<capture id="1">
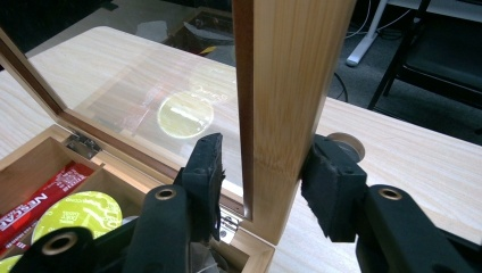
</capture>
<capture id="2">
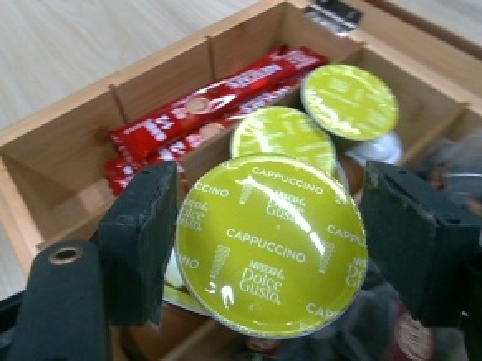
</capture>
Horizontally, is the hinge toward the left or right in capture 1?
left
